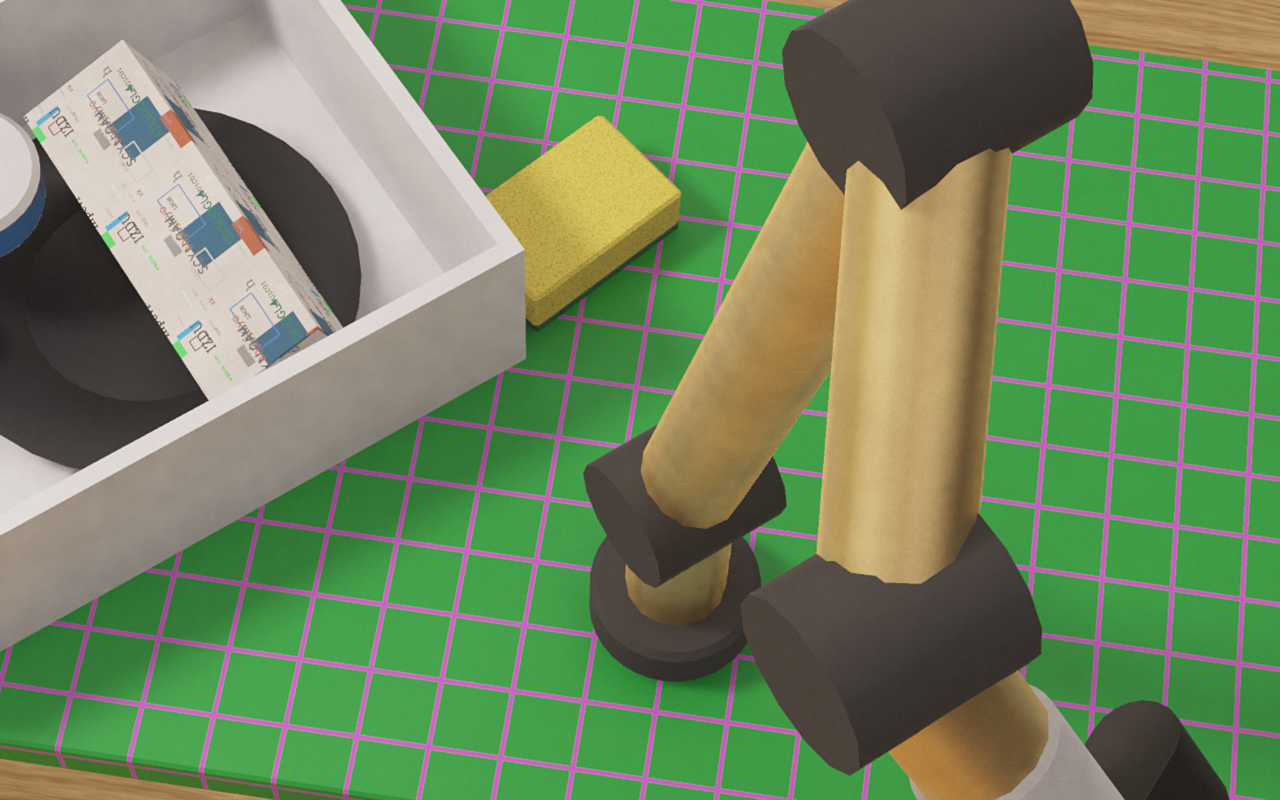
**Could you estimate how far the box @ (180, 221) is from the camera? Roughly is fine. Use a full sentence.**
The box @ (180, 221) is at a depth of 1.5 m.

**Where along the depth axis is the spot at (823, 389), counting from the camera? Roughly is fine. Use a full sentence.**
From the viewpoint of this photo, the spot at (823, 389) is 1.6 m away.

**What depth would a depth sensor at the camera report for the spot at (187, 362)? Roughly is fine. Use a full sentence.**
From the lens, the spot at (187, 362) is about 1.5 m away.

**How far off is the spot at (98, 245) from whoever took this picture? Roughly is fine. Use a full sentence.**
From the viewpoint of this photo, the spot at (98, 245) is 1.6 m away.

